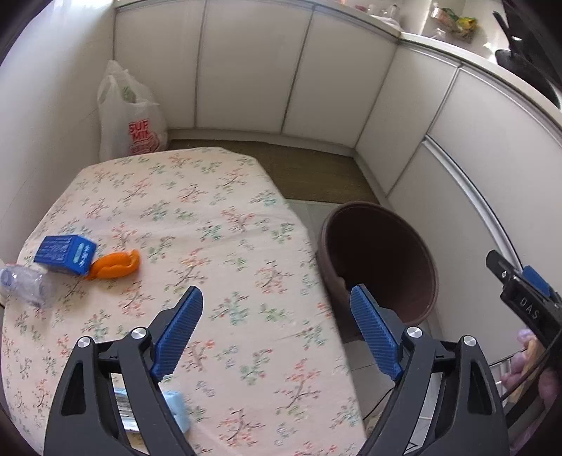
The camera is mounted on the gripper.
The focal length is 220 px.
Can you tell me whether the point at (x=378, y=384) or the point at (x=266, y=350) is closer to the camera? the point at (x=266, y=350)
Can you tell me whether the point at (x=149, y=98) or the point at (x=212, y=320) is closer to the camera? the point at (x=212, y=320)
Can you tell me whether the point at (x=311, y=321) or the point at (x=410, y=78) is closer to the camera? the point at (x=311, y=321)
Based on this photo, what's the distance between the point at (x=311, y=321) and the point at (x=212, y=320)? 0.132 m
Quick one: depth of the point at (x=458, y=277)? 0.444 m
